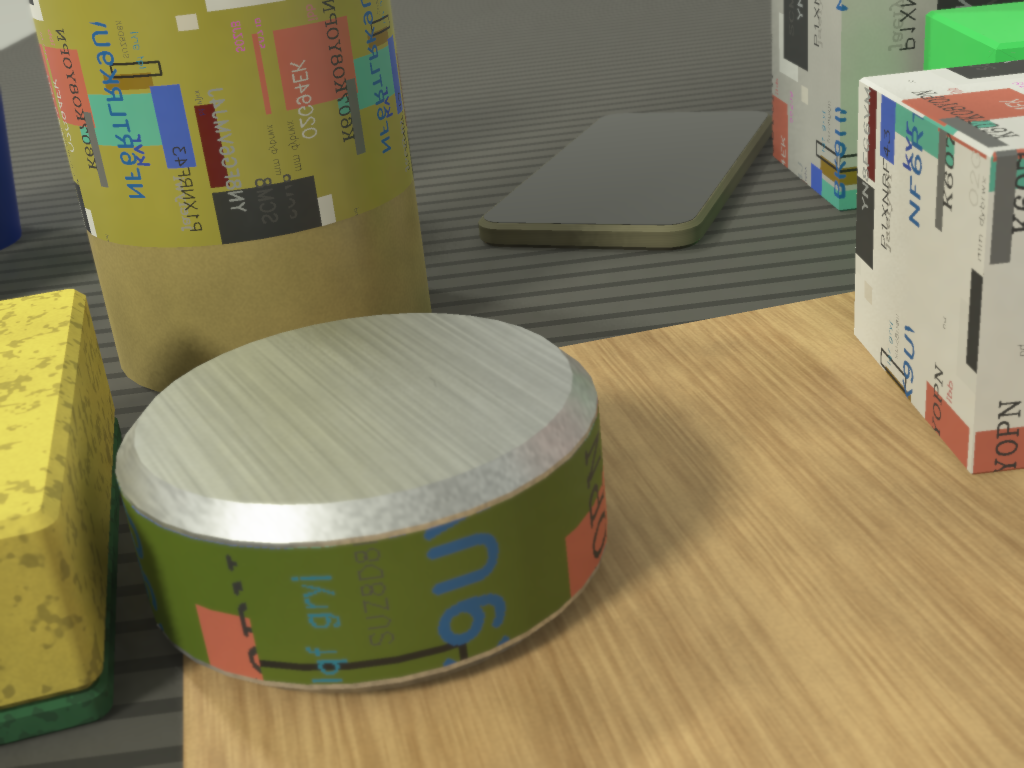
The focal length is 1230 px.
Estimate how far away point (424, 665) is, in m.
0.191
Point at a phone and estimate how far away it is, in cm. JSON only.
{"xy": [632, 183], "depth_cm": 42.2}
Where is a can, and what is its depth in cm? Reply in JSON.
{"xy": [367, 500], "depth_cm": 18.2}
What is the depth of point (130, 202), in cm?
29.3
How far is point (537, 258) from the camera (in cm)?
38.5
